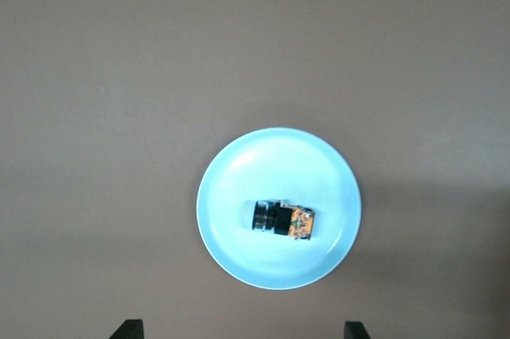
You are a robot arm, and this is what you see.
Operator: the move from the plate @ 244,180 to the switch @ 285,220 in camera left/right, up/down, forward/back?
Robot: right 4.6 cm, then down 4.5 cm, then back 1.7 cm
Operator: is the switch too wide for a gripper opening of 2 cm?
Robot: yes
